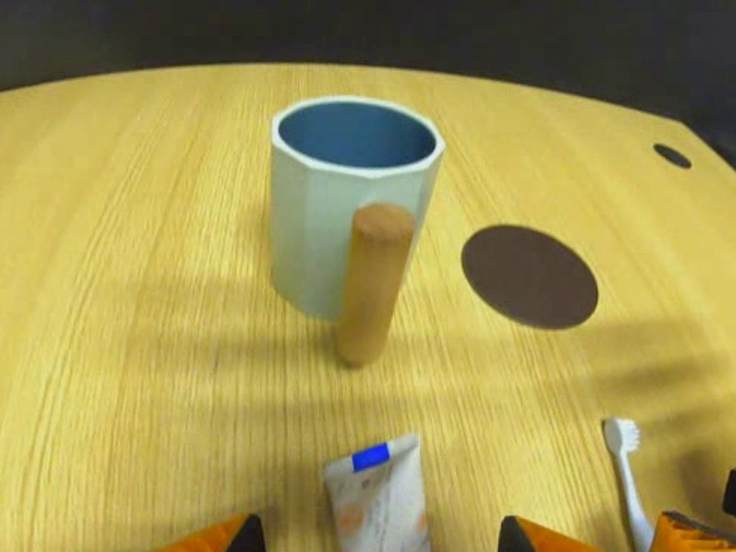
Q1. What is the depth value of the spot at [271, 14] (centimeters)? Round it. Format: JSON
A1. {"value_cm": 43}

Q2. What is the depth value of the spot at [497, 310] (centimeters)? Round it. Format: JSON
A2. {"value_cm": 26}

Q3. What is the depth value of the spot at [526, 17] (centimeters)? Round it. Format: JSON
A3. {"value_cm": 45}

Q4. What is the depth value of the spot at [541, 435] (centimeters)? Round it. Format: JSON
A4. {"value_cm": 20}

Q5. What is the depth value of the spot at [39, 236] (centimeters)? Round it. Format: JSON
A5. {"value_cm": 26}

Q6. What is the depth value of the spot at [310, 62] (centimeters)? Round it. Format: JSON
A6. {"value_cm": 49}

